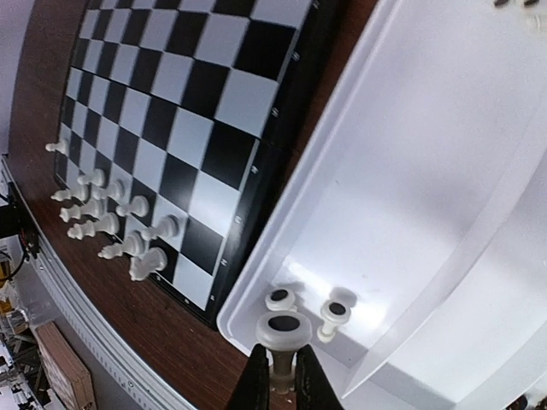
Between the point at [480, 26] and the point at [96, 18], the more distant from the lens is the point at [96, 18].
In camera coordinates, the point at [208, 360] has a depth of 23.2 cm.
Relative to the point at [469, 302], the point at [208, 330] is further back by 9.4 cm.
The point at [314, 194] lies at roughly 14.6 cm from the camera.
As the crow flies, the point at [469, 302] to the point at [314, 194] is 10.6 cm.
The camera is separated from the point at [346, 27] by 13.6 cm.
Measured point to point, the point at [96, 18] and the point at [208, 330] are 31.4 cm apart.
